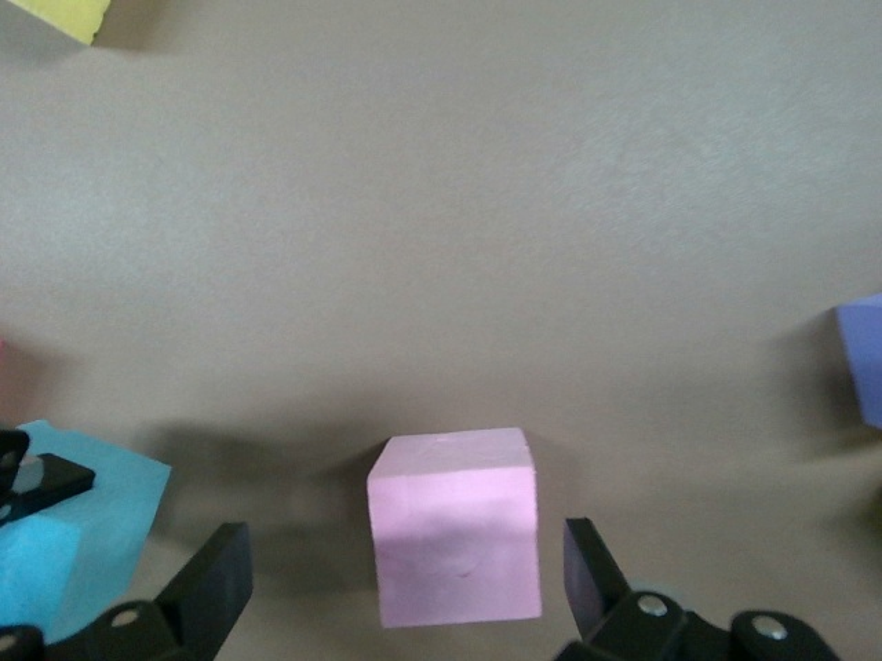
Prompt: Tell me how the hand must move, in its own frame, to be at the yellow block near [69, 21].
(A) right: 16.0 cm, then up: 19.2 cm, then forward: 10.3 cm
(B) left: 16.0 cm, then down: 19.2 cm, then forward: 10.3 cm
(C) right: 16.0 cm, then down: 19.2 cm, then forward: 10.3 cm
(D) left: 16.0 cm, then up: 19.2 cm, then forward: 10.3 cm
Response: D

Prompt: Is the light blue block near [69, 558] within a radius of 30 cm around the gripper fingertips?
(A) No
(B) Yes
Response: B

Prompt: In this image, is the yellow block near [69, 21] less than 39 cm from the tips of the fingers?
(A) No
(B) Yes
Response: B

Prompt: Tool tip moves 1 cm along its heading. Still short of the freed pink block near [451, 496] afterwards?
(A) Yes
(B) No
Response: A

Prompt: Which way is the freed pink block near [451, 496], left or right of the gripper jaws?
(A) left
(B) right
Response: B

